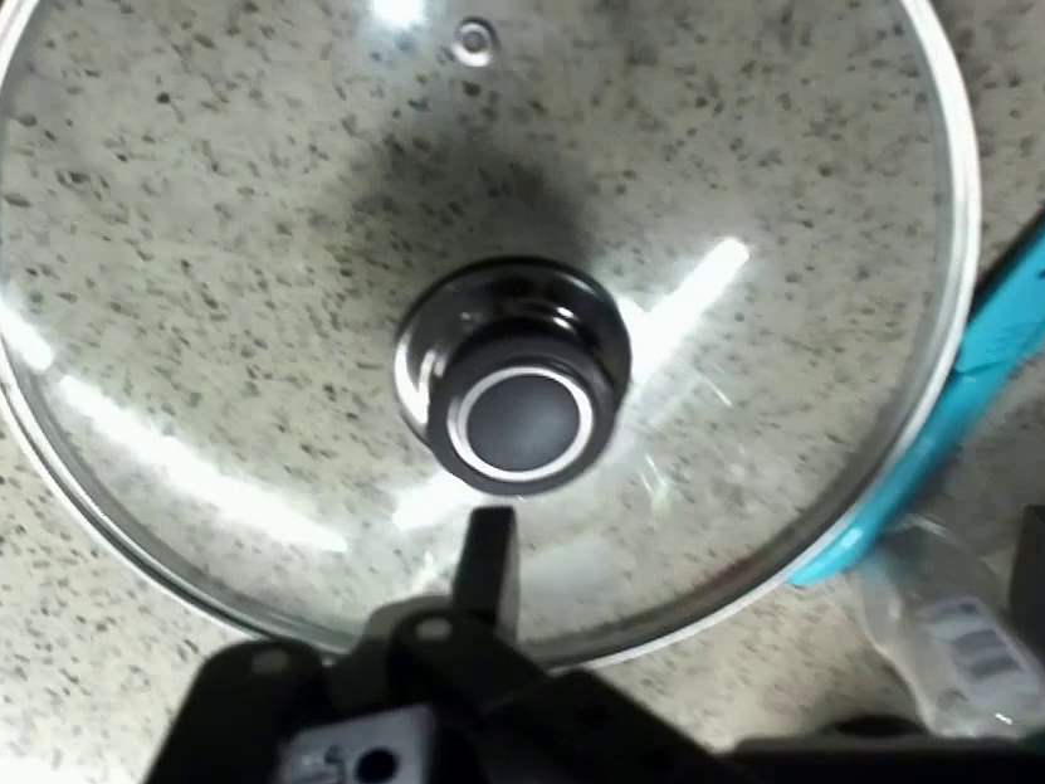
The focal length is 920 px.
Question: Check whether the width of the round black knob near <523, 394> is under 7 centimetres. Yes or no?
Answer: yes

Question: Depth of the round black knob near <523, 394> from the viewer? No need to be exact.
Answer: 21 centimetres

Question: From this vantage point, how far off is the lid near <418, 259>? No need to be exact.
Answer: 25 centimetres

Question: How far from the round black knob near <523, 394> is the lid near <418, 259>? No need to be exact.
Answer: 6 centimetres

